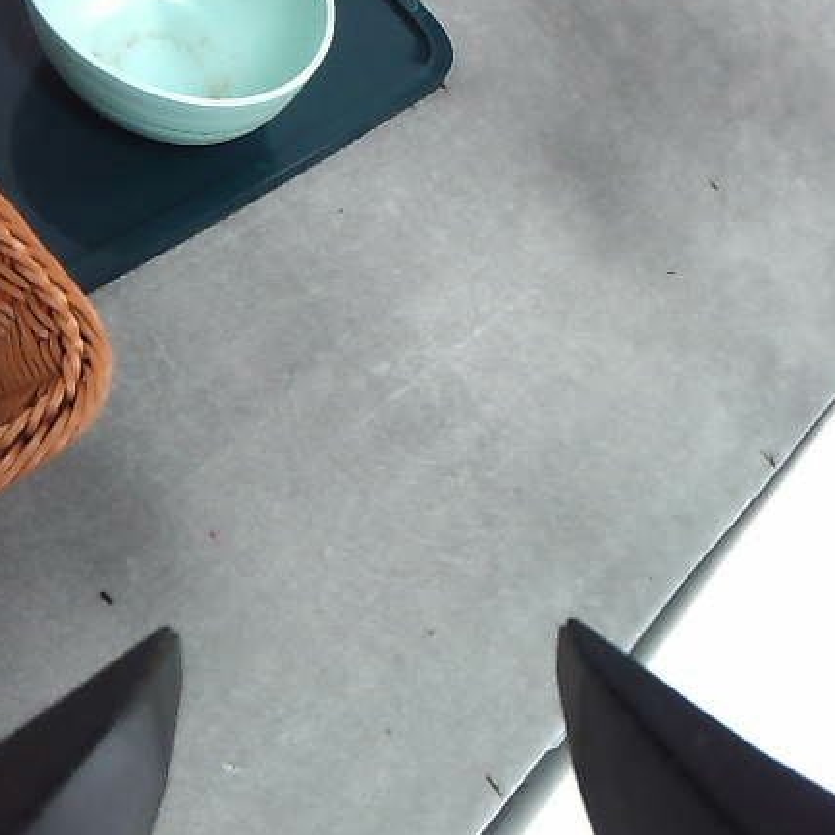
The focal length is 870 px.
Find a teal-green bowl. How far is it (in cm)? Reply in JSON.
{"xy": [189, 60], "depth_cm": 39.4}
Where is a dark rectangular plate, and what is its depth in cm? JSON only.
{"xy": [108, 195], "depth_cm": 35.7}
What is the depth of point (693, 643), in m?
0.381
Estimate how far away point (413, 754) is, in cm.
32.4
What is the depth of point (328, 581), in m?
0.336
